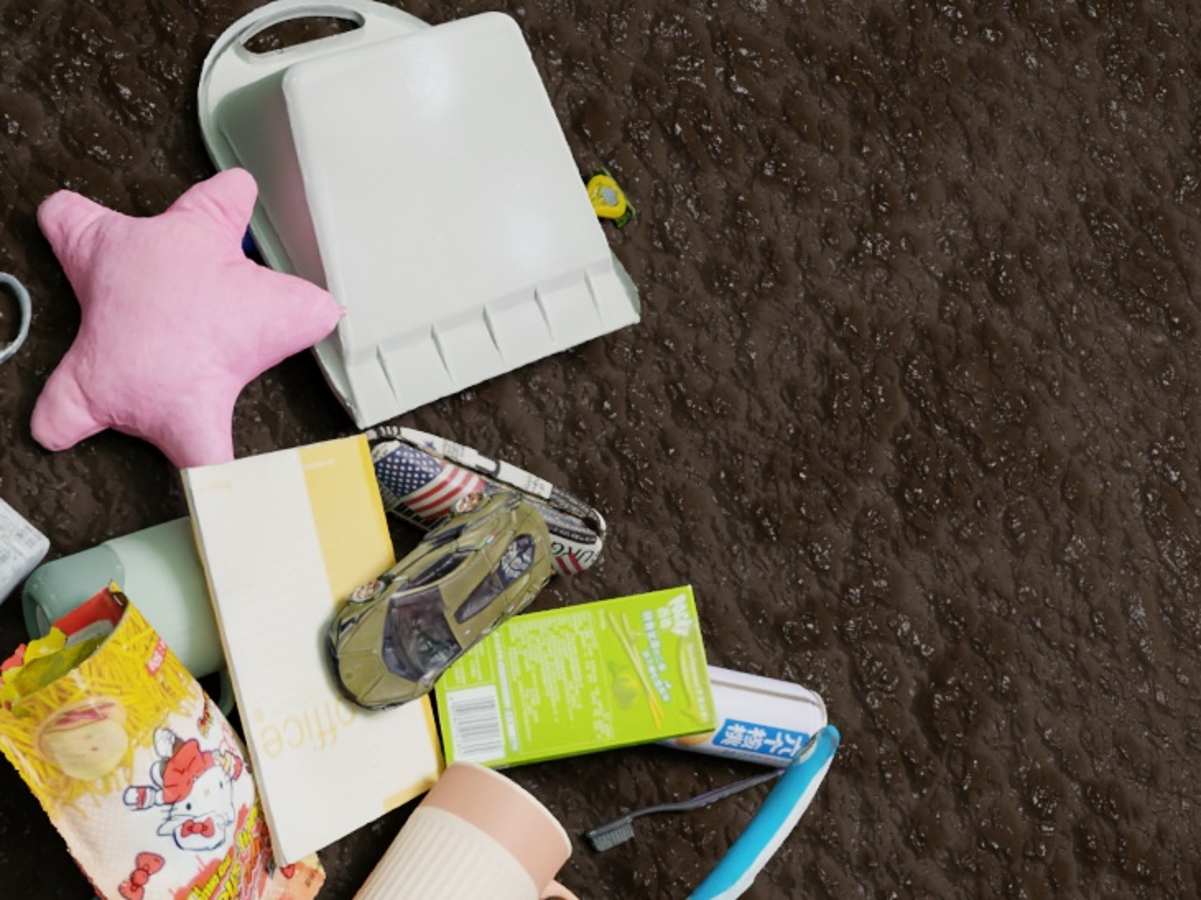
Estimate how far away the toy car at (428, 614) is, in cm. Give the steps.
Edge pixels: (340, 687), (542, 517)
Physical size parallel to the image plane ≈ 14.6 cm
Size in pixels = √((542 - 340)² + (687 - 517)²) = 264 px
Focal length ≈ 1510 px
Distance = focal length · physical size / size in pixels = 1510 · 14.6 / 264 = 83.5 cm
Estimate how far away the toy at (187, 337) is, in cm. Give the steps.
Edge pixels: (250, 174), (42, 446)
Physical size parallel to the image plane ≈ 19.2 cm
Size in pixels = √((250 - 42)² + (446 - 174)²) = 342 px
Distance = focal length · physical size / size in pixels = 1510 · 19.2 / 342 = 84.8 cm
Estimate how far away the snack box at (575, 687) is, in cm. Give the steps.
Edge pixels: (435, 704), (706, 657)
Physical size parallel to the image plane ≈ 15.8 cm
Size in pixels = √((706 - 435)² + (704 - 657)²) = 275 px
Distance = focal length · physical size / size in pixels = 1510 · 15.8 / 275 = 86.8 cm
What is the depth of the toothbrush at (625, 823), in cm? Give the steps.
Edge pixels: (592, 847), (778, 769)
Physical size parallel to the image plane ≈ 12.4 cm
Size in pixels = √((778 - 592)² + (847 - 769)²) = 202 px
Distance = focal length · physical size / size in pixels = 1510 · 12.4 / 202 = 92.7 cm
